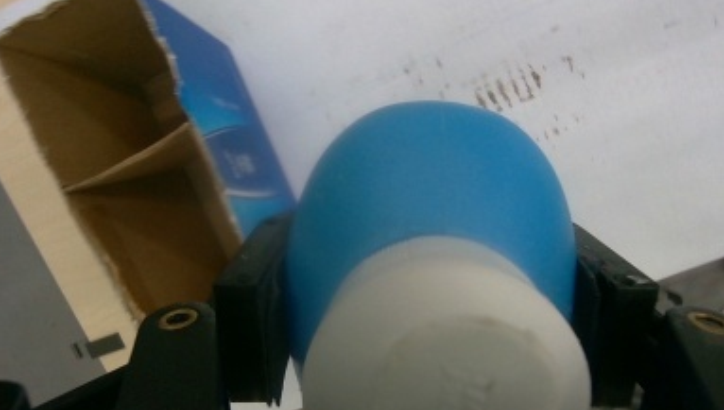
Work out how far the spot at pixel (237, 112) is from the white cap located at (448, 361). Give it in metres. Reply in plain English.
As the crow flies, the spot at pixel (237, 112) to the white cap located at (448, 361) is 0.327 metres.
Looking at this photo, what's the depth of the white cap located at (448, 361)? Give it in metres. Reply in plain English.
From where the picture was taken, the white cap located at (448, 361) is about 0.053 metres away.
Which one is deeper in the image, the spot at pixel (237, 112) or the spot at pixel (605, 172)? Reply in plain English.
In terms of distance to the camera, between the spot at pixel (605, 172) and the spot at pixel (237, 112) the larger belongs to the spot at pixel (605, 172).
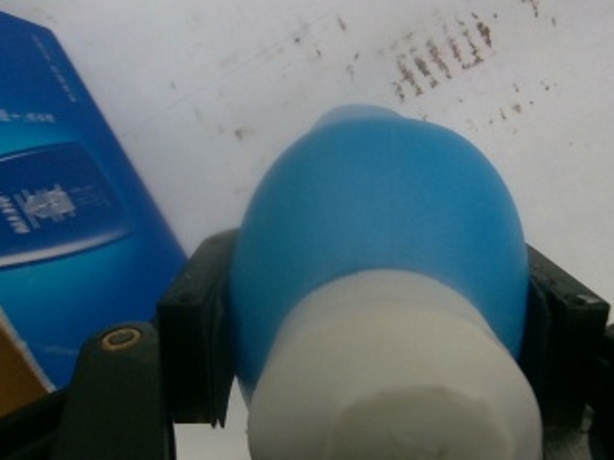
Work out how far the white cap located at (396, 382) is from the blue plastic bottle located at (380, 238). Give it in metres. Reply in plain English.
As the crow flies, the white cap located at (396, 382) to the blue plastic bottle located at (380, 238) is 0.029 metres.
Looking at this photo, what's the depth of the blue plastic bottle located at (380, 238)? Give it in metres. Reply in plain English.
From where the picture was taken, the blue plastic bottle located at (380, 238) is about 0.075 metres away.
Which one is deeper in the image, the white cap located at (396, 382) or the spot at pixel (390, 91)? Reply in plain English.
In terms of distance to the camera, between the spot at pixel (390, 91) and the white cap located at (396, 382) the larger belongs to the spot at pixel (390, 91).
